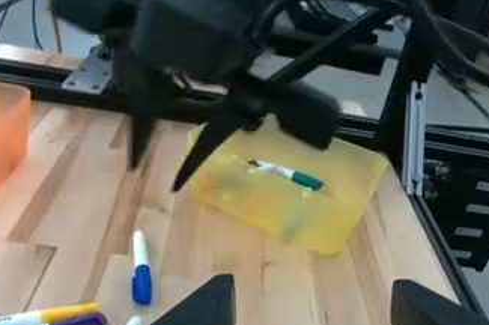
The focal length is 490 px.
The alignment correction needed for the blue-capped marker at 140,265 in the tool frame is 0.12 m to the left and 0.12 m down.
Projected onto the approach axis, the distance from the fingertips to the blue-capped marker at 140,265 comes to 0.26 m.
